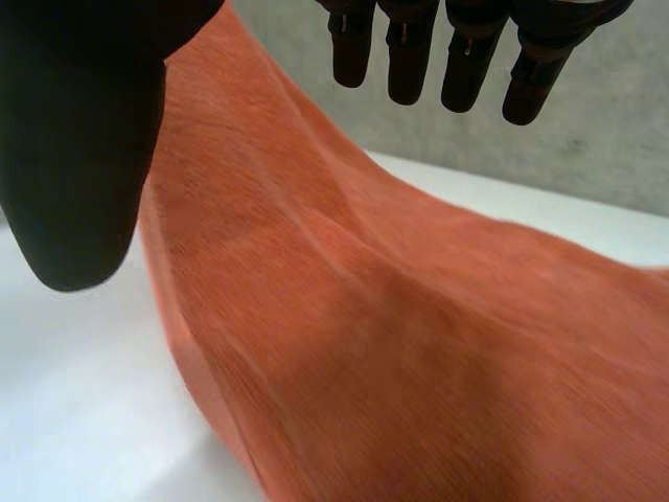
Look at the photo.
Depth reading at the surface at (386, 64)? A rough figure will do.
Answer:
About 70cm.
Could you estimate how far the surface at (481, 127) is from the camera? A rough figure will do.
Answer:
About 65cm.
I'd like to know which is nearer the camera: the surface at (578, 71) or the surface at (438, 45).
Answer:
The surface at (578, 71).
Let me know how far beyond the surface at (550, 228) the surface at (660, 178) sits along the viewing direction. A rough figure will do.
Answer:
About 10cm.
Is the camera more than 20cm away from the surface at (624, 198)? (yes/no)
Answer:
Yes.
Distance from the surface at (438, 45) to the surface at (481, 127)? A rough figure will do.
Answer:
About 15cm.
